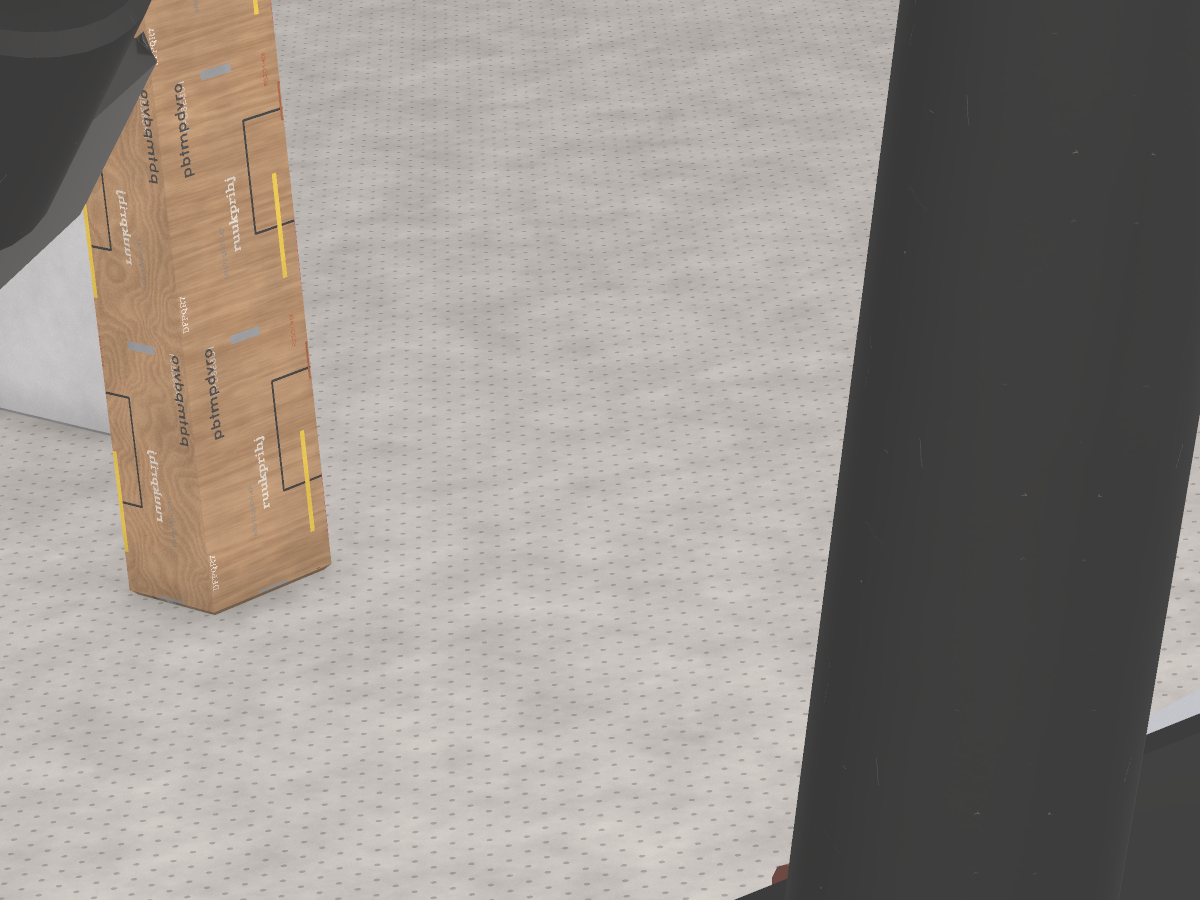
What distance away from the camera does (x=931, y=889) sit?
66.5 cm

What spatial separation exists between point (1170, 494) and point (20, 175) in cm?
24.1

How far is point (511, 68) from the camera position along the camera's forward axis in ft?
15.627

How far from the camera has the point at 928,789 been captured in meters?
0.659

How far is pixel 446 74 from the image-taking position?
4762 millimetres

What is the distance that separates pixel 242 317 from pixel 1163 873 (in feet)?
7.412

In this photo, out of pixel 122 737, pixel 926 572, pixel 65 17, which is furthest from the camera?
pixel 122 737

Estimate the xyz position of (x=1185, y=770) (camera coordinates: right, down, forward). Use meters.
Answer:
(0.130, 0.071, 1.034)

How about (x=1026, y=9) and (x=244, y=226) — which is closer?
(x=1026, y=9)

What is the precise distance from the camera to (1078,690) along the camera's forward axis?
65.2 cm

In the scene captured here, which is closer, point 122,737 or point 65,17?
point 65,17

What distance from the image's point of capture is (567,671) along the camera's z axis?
10.256 feet

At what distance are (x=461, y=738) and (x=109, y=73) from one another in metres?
2.242

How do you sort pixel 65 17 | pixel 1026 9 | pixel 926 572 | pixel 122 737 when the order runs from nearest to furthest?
pixel 1026 9 < pixel 926 572 < pixel 65 17 < pixel 122 737

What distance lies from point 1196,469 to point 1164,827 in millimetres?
2397

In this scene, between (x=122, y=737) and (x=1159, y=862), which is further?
(x=122, y=737)

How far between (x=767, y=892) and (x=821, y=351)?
2797 millimetres

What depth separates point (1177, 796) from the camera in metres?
1.034

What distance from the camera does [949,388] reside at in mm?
632

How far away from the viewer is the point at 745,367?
373.5cm

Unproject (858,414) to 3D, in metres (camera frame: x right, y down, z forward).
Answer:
(0.036, -0.005, 0.651)

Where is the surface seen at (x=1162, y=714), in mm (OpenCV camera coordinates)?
(164, 77, 1364)
